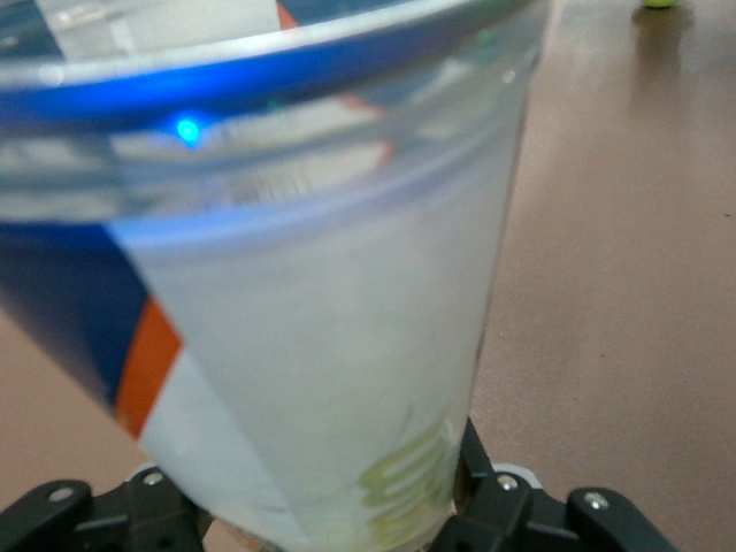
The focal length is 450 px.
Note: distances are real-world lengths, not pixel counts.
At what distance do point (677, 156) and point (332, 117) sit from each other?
34.9 centimetres

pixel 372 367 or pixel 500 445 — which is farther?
pixel 500 445

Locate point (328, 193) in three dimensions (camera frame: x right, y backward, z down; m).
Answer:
(-0.009, -0.094, -0.018)

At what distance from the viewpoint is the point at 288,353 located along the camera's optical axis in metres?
0.063

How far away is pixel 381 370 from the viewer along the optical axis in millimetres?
68

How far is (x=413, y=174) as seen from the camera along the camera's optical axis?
0.554ft

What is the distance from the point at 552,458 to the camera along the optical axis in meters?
0.210

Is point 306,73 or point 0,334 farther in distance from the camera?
point 0,334

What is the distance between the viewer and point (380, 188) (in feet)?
0.391

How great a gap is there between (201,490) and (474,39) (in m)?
0.350

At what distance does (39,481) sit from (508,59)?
21.88 inches

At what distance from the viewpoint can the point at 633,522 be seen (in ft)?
0.312

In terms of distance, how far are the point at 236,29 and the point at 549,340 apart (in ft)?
0.710

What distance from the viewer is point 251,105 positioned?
113mm

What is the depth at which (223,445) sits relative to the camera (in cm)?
6.6

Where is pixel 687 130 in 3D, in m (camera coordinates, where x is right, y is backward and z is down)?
(0.273, -0.382, -0.130)

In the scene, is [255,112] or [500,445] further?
[500,445]
